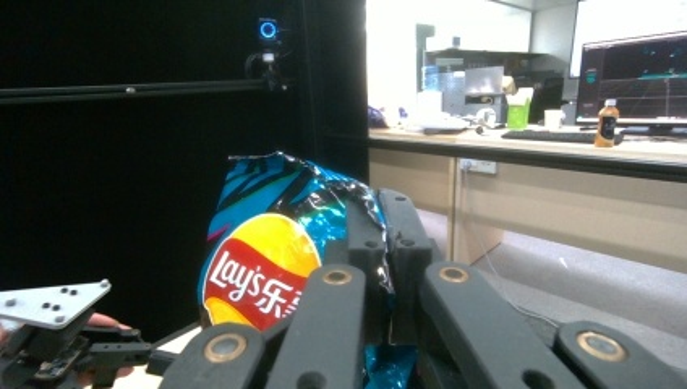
Input: does the spot at [187, 98] sit closer to the lens than the spot at [665, 318] does
Return JSON.
Output: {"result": true}
Input: does the spot at [75, 315] sit closer to the lens than the spot at [584, 174] does
Return JSON.
Output: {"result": true}
Input: Compute the depth of the spot at [629, 218] in camera coordinates. In m, please. Return JSON.
Output: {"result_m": 1.22}
Input: Tell me the distance from the viewpoint to the spot at [260, 93]. In m, please. Return JSON.
Output: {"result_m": 1.41}
